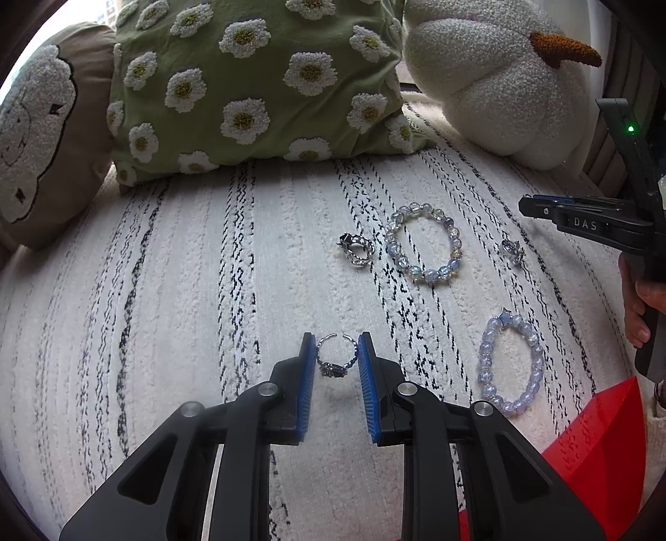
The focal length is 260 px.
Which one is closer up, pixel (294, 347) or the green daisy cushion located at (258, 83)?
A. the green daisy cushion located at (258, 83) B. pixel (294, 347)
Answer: B
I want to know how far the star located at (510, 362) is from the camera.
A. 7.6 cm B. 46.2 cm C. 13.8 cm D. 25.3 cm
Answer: C
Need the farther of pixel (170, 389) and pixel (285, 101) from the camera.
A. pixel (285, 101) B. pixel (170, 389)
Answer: A
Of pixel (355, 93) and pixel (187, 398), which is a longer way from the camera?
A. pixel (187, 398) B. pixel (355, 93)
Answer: B
